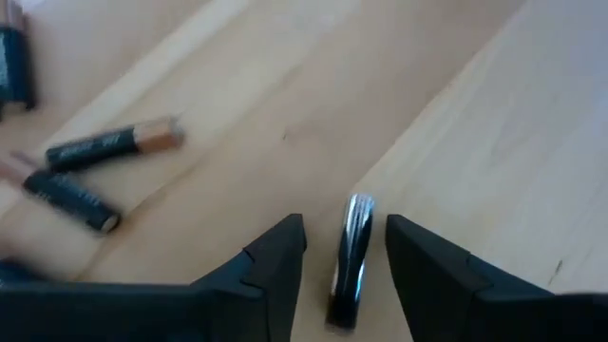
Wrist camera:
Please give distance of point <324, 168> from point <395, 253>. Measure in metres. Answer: 0.033 m
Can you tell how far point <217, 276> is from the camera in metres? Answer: 0.064 m
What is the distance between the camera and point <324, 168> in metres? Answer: 0.094 m
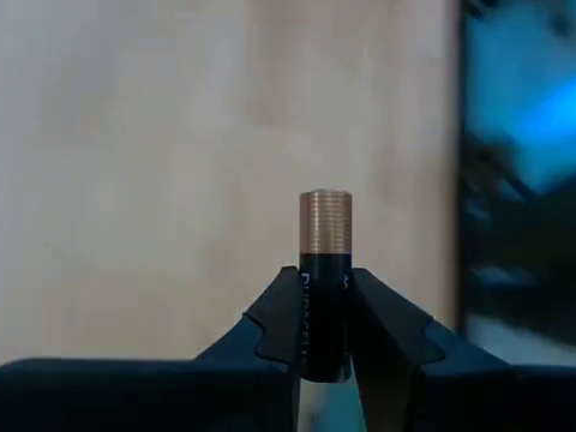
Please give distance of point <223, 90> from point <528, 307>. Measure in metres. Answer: 0.372 m
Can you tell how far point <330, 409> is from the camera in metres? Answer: 0.307 m
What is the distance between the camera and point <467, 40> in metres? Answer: 0.454 m
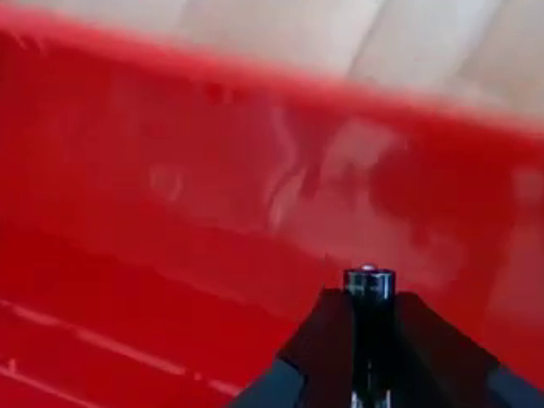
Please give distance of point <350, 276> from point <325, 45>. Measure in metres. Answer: 0.105 m
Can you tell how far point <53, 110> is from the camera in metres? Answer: 0.215 m
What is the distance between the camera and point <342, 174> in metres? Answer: 0.185 m
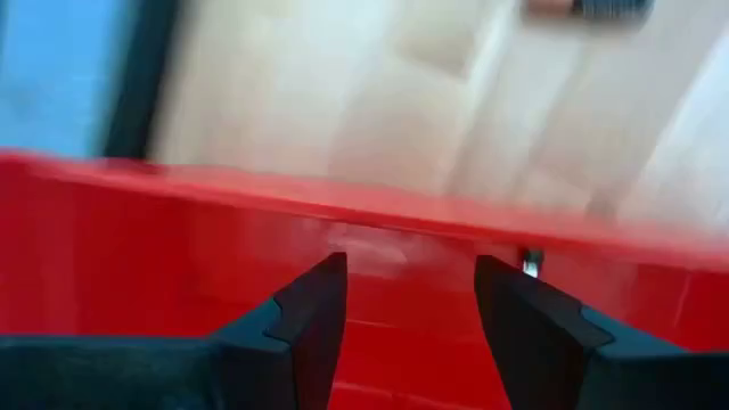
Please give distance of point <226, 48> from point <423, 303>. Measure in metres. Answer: 0.170 m
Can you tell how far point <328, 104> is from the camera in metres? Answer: 0.187 m
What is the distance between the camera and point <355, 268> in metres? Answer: 0.202 m
